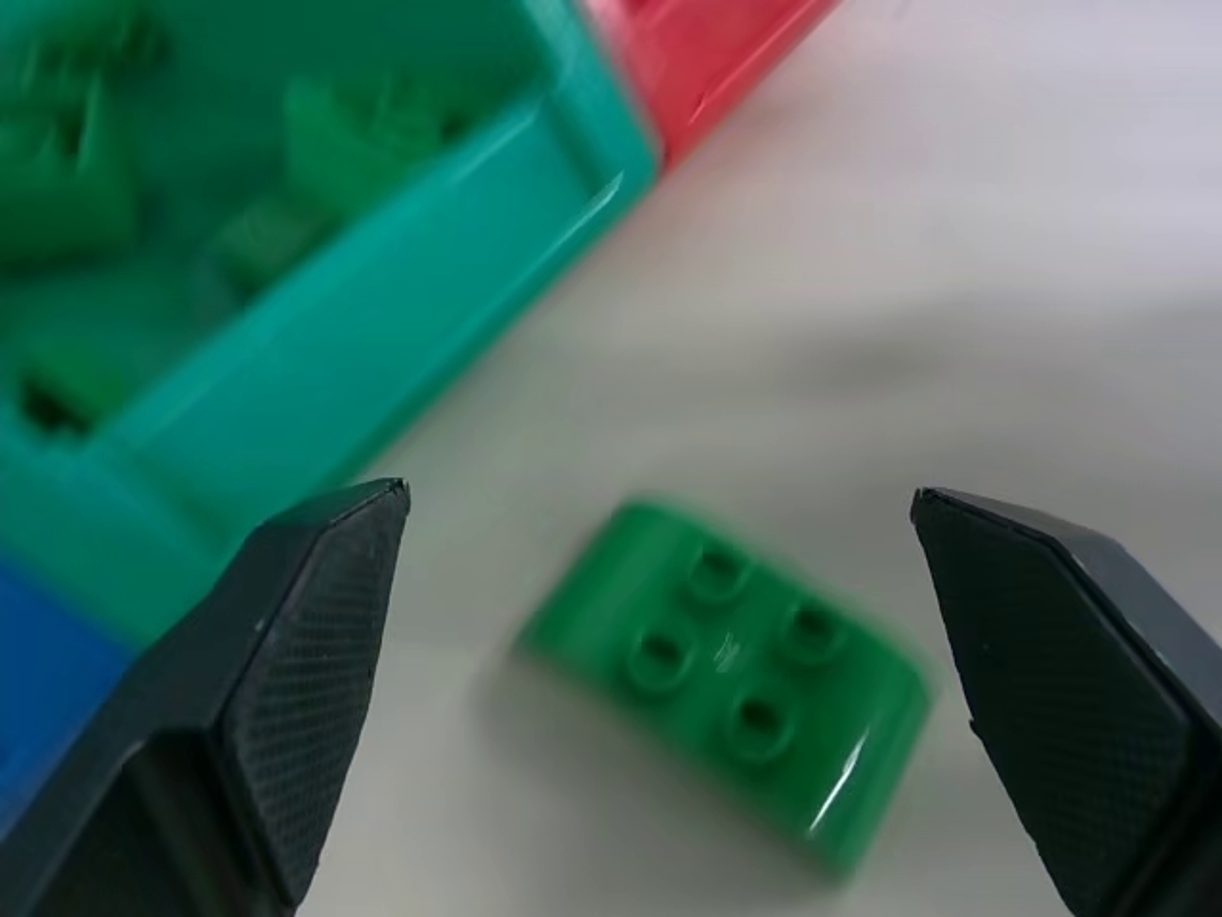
1. Measure the width of the green block from the image. In centimeters, please. Use a full sentence.
Side to side, the width of the green block is about 3.6 cm.
2. the depth at the green block? In centimeters, please. Use a full sentence.
Judging by eye, the green block is 12.5 cm from the camera.
3. how long is the green block actually, not in the image
In centimeters, please. Tell me briefly.
End to end, the green block spans about 6.6 cm.
